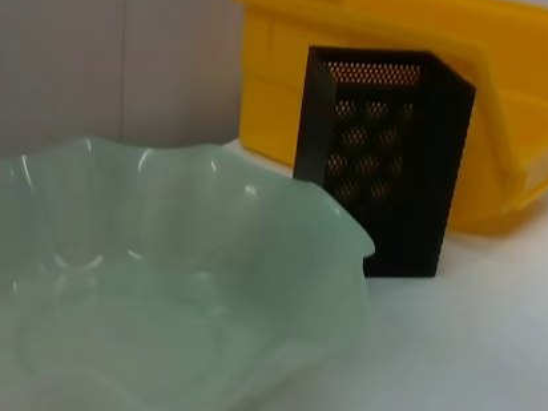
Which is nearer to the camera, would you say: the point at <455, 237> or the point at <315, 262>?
point at <315, 262>
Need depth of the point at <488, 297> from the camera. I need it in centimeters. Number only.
43.8
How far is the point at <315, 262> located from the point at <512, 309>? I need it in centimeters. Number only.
13.0
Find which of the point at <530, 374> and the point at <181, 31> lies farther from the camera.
point at <181, 31>
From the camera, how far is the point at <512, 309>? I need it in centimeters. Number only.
42.9
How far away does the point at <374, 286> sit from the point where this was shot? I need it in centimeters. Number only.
43.5
